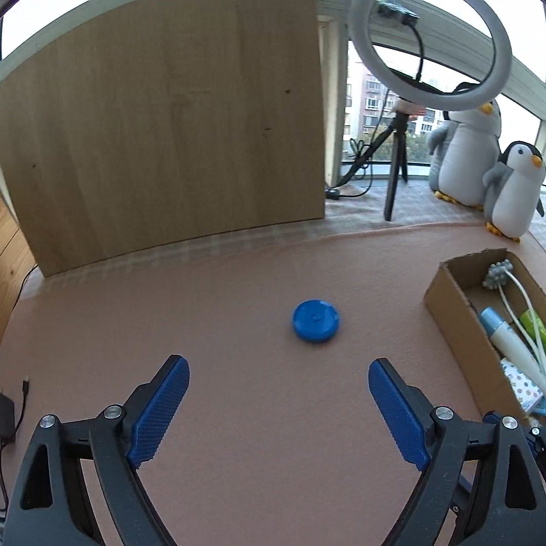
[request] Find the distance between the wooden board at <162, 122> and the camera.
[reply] About 267mm
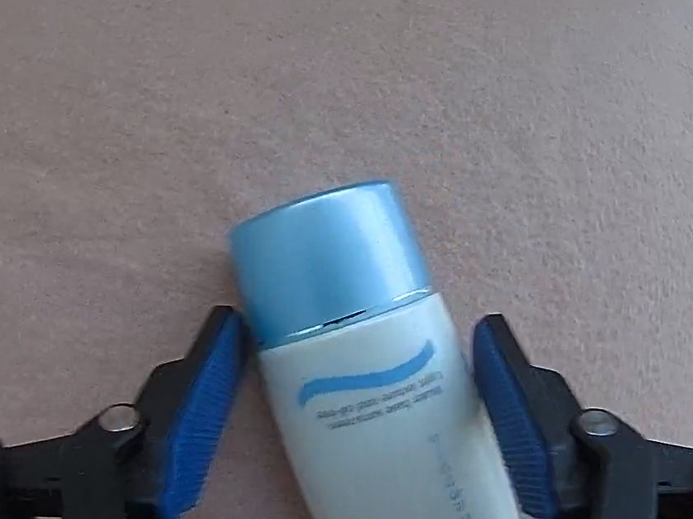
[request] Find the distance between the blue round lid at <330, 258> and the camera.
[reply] About 105mm
